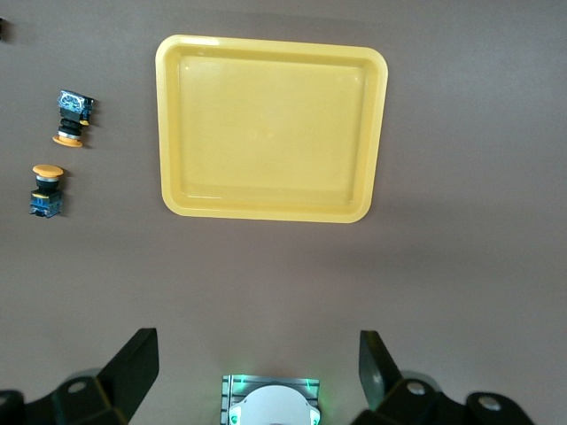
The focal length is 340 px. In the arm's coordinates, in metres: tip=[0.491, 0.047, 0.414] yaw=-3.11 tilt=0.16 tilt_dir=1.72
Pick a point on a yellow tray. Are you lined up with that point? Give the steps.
Yellow tray: at (270, 124)
Spot straight below the gripper: (271, 181)
Error right in the image ~ 0.000 m
Error up in the image ~ 0.091 m
Image right, in the arm's axes = (cos(yaw), sin(yaw)) = (cos(-3.11), sin(-3.11)) = (-1.000, -0.032)
Image up, in the arm's axes = (-sin(yaw), cos(yaw)) = (0.032, -1.000)
Move = error right * image right + error up * image up = 0.000 * (-1.000, -0.032) + 0.091 * (0.032, -1.000) = (0.003, -0.091) m
Target = tip + move = (0.491, 0.047) + (0.003, -0.091) = (0.494, -0.044) m
Distance to move = sqrt(0.003**2 + (-0.091)**2) = 0.091 m
Lined up (within 0.02 m)? 0.091 >= 0.02, so no
